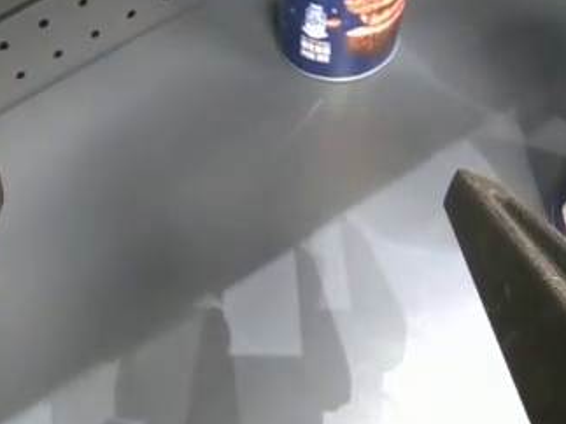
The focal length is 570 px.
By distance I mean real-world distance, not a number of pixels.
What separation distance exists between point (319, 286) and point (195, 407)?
0.251 feet

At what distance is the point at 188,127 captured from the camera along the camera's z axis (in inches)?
12.18

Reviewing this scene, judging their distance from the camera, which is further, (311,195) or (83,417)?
(311,195)

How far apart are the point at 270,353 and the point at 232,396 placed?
0.025m

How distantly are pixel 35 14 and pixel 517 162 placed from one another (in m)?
0.250

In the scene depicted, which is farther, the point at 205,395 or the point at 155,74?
the point at 155,74

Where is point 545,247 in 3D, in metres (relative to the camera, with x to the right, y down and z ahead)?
(0.044, 0.006, 0.109)

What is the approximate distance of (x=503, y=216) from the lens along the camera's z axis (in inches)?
4.56

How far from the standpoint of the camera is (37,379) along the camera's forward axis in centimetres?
24.2

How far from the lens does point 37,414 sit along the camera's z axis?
0.235m

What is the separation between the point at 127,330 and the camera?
25.5 cm

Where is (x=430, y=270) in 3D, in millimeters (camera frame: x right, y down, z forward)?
(64, 26, 275)

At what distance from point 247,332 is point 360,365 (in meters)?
0.049

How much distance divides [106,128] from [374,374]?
0.600 ft

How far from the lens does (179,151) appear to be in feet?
0.990

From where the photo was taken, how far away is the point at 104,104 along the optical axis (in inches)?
12.43

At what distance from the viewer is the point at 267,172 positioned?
0.297 meters

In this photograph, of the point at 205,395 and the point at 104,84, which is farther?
the point at 104,84

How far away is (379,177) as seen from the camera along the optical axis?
0.298 metres

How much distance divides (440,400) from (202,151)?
0.159 meters

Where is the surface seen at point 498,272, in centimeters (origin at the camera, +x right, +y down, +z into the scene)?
(3.8, 1.1, 11.4)
